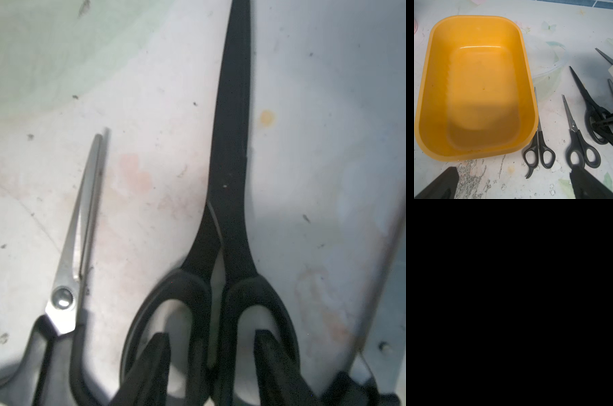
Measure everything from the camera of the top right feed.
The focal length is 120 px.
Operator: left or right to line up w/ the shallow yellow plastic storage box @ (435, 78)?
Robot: left
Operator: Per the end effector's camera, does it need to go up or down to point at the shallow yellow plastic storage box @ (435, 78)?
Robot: up
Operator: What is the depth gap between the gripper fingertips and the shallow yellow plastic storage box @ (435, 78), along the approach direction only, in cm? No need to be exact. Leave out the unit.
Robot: 12
